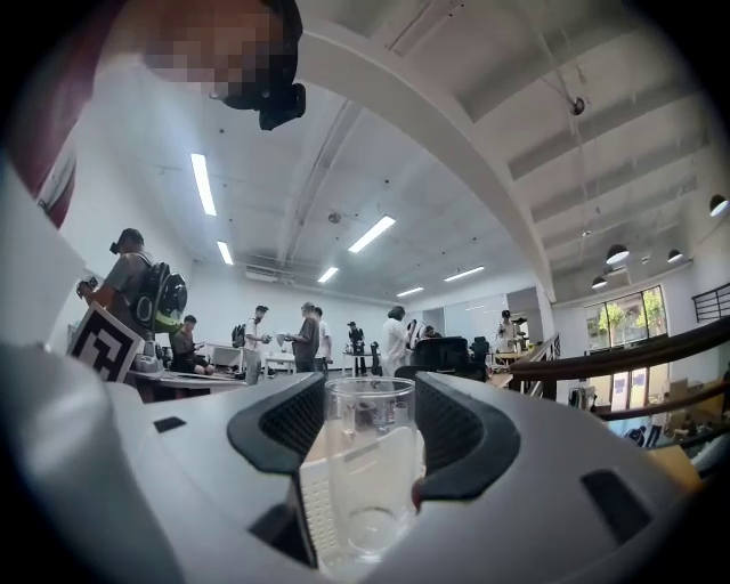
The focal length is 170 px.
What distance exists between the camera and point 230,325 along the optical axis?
417.7 centimetres

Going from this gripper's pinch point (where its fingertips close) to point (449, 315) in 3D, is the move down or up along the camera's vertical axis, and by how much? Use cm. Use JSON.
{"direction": "down", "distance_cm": 80.2}

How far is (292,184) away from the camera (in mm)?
2420

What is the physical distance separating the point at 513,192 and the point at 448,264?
3216 mm

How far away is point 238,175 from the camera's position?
2046 millimetres

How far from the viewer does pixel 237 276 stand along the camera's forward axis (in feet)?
15.100

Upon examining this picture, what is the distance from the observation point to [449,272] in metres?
5.800

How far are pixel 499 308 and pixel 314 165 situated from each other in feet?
17.926

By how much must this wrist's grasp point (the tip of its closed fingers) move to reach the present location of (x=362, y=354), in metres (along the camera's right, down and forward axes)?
(-0.199, 1.733, 4.501)

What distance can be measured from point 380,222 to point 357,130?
1.325m

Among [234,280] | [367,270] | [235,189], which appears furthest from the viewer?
[367,270]

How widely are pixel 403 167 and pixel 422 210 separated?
1127mm

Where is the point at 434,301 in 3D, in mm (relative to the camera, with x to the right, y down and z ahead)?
(2331, 431, 6017)

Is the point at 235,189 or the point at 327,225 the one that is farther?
the point at 327,225

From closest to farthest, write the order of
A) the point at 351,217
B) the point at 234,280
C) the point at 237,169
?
the point at 237,169
the point at 351,217
the point at 234,280

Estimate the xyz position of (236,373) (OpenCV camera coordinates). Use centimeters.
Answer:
(-334.5, 211.1, 346.1)

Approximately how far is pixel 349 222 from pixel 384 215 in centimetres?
151.9

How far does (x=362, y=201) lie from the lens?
10.122 feet

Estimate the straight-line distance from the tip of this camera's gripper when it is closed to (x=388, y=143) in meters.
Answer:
2.812

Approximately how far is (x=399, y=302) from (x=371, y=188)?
477.3 centimetres

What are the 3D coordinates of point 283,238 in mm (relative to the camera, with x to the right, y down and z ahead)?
(-2105, -1245, 3875)

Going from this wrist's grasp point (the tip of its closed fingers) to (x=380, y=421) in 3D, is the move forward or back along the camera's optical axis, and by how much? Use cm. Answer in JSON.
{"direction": "back", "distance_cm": 2.7}

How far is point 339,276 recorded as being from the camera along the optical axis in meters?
6.204

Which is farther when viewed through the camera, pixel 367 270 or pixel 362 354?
pixel 367 270

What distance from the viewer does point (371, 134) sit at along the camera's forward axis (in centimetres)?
183.2

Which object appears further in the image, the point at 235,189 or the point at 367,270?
the point at 367,270

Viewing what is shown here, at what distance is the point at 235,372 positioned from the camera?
356.8cm
